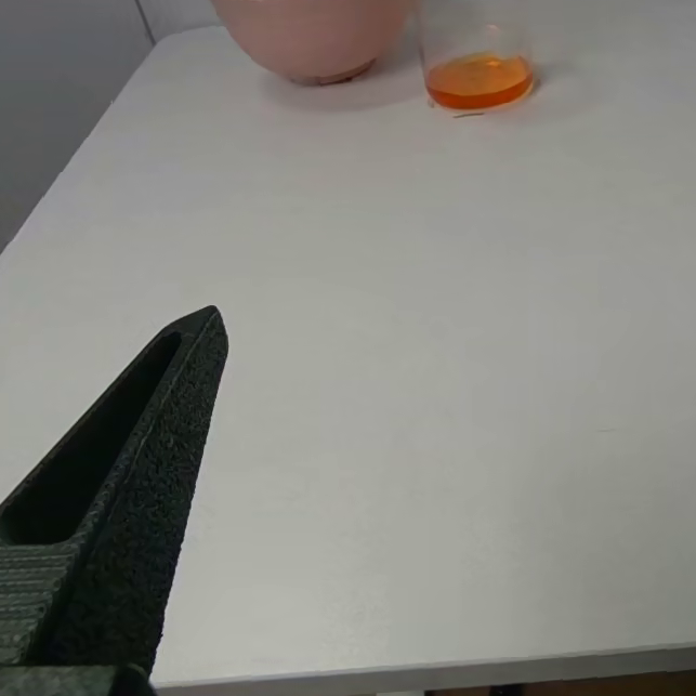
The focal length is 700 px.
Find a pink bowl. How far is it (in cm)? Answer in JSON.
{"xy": [316, 36], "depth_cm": 46.6}
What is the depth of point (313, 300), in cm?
34.1
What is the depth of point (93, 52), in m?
0.67
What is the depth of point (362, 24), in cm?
46.8
